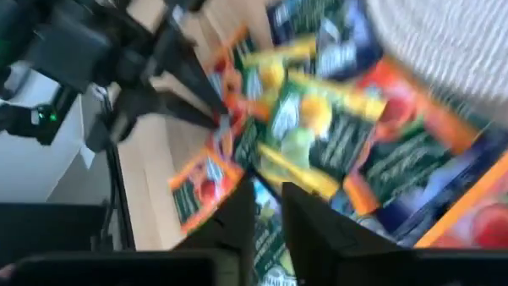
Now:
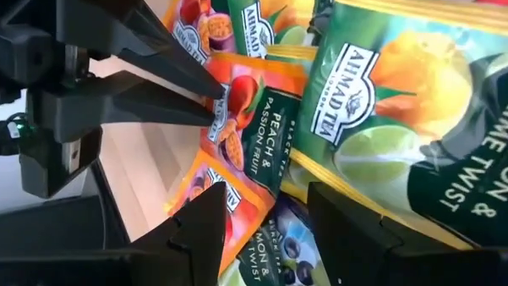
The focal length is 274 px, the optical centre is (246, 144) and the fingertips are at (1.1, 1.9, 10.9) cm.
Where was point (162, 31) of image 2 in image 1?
[202, 73]
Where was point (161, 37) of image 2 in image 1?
[202, 76]
